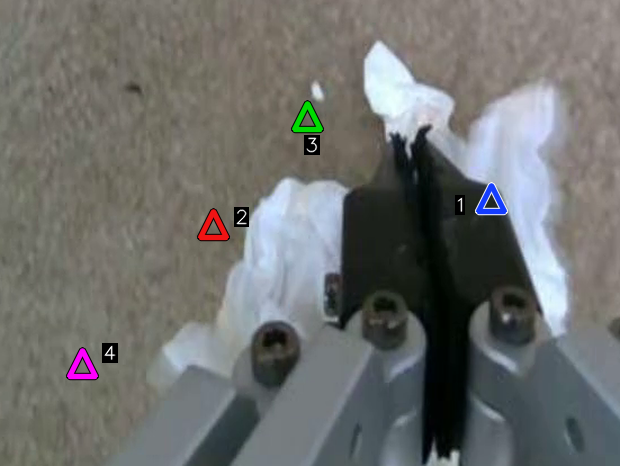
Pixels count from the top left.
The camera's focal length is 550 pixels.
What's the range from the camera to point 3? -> Approximately 14.3 cm.
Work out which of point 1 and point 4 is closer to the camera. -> Point 1.
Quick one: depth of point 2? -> Approximately 14.3 cm.
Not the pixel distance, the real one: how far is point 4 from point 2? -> Approximately 4.1 cm.
